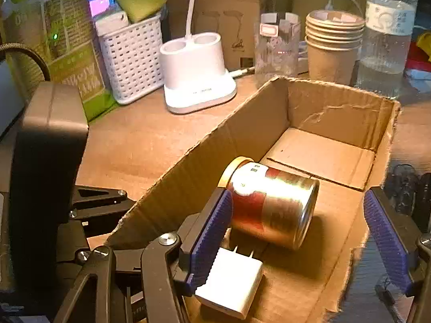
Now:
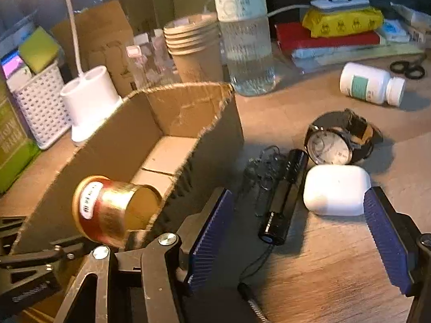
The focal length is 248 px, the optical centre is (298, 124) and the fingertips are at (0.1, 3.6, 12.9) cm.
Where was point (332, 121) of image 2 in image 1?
out of view
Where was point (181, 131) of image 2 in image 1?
[314, 128]
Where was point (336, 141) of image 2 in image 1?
out of view
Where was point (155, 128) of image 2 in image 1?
[284, 118]
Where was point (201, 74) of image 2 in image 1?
[337, 74]
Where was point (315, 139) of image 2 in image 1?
out of view
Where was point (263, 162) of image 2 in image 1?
[400, 178]
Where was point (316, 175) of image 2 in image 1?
out of view
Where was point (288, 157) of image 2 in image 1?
[423, 179]
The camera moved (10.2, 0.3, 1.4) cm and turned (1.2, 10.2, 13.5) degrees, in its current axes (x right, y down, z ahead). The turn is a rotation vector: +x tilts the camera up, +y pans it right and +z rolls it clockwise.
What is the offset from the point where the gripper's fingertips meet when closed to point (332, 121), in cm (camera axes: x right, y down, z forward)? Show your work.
Same point in image 1: out of view, so can't triangulate
Depth ≈ 23.2 cm
Right of the camera = (x - centre x) · depth / focal length = (332 - 298) · 23.2 / 248 = 3.2 cm
Down from the camera = (y - centre y) · depth / focal length = (121 - 124) · 23.2 / 248 = -0.3 cm
Offset = (right, down, depth) - fingertips = (3.2, -0.3, 23.2) - (0.1, 3.6, 12.9) = (3.1, -3.9, 10.3) cm
If I closed now, would that point be between the fingertips? no
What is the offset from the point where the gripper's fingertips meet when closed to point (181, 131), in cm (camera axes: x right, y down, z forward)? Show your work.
Same point in image 1: (314, 128)
Lens distortion: too large to triangulate
Depth ≈ 25.6 cm
Right of the camera ≈ -13.0 cm
Down from the camera ≈ 0.8 cm
Offset = (right, down, depth) - fingertips = (-13.0, 0.8, 25.6) - (0.1, 3.6, 12.9) = (-13.1, -2.8, 12.7) cm
If I closed now, would that point be between the fingertips? no
